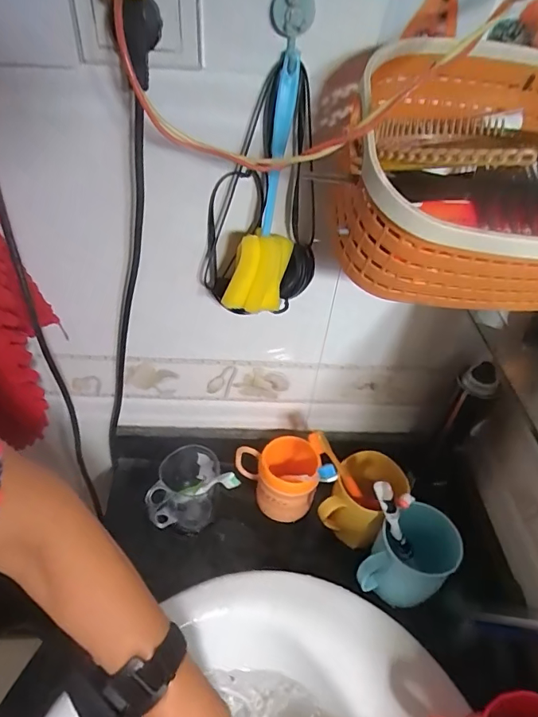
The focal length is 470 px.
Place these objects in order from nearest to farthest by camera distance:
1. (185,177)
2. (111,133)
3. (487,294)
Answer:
(487,294) < (111,133) < (185,177)

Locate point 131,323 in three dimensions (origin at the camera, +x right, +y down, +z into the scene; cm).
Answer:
(-15.2, -3.9, 51.5)

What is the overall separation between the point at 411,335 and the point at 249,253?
0.731 ft

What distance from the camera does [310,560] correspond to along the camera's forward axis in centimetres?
57.7

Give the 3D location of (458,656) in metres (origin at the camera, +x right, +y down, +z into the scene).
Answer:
(0.198, 0.310, 0.485)

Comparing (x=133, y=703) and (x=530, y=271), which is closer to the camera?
(x=530, y=271)

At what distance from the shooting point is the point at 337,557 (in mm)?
581

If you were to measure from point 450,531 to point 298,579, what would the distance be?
0.182 m

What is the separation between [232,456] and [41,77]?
1.537 feet

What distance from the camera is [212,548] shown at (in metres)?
0.582

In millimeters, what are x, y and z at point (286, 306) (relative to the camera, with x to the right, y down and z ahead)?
(18, -53, 476)

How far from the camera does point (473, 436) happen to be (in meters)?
0.546

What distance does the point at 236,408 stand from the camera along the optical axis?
0.614 meters

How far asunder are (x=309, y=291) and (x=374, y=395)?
21.0 cm

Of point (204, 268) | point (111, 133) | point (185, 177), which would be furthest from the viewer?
point (204, 268)

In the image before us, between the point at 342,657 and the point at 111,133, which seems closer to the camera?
the point at 111,133

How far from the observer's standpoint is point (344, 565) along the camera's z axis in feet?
1.875

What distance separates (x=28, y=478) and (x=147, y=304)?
0.743 ft

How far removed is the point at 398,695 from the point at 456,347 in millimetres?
363

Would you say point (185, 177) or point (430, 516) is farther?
point (430, 516)

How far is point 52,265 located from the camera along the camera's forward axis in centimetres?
44.1

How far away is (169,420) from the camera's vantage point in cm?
62.2

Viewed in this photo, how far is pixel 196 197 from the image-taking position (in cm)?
42.0
